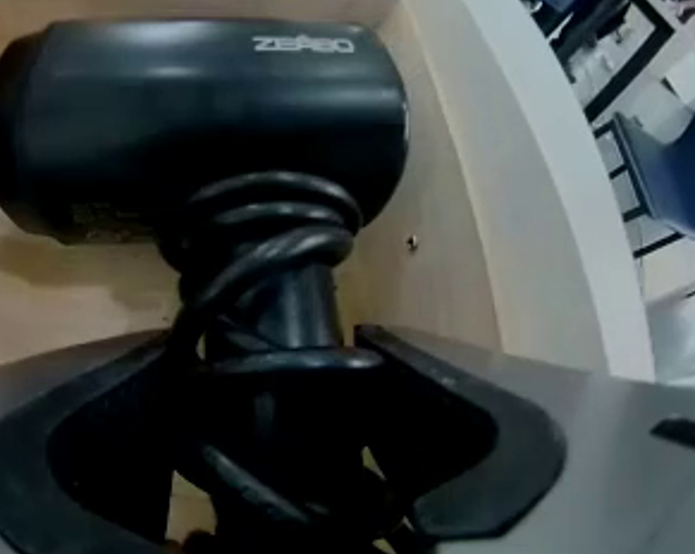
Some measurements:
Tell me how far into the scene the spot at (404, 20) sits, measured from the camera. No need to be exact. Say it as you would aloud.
one hundred forty-one millimetres

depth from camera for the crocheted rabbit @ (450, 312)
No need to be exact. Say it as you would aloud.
no crocheted rabbit visible

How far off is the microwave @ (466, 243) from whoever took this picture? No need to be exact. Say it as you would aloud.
not in frame

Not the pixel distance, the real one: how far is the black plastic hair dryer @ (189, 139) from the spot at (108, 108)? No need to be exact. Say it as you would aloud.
twenty millimetres

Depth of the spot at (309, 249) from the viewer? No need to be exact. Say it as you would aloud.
eighty-two millimetres

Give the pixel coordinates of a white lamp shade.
no white lamp shade visible

